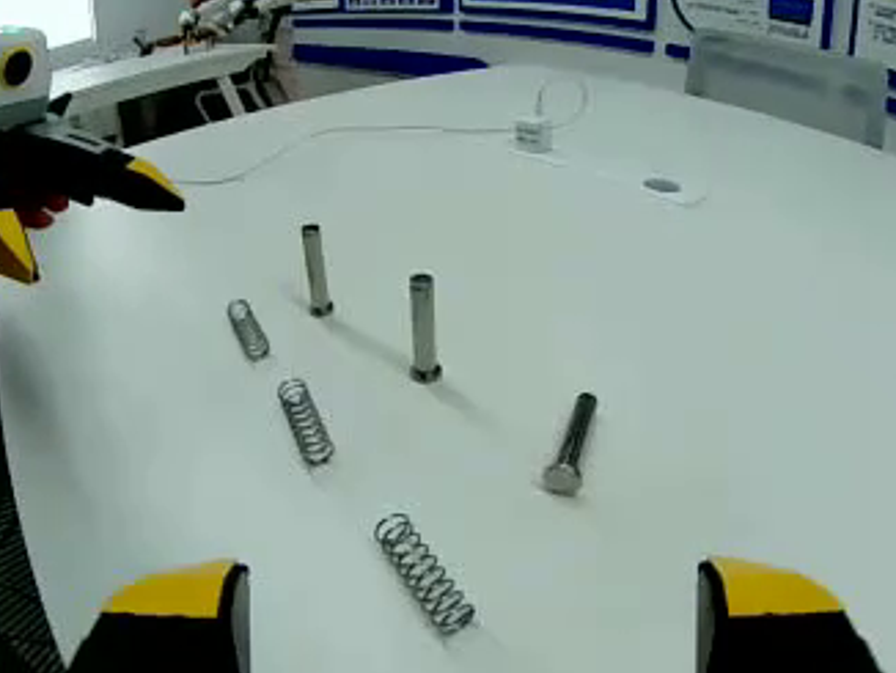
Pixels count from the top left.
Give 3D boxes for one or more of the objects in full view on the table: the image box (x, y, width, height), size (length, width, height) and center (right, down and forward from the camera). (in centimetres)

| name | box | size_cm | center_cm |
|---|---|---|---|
| metal bolt | [541, 393, 55, 101] | [4.6, 1.4, 1.7] | [5.7, 5.1, 25.3] |

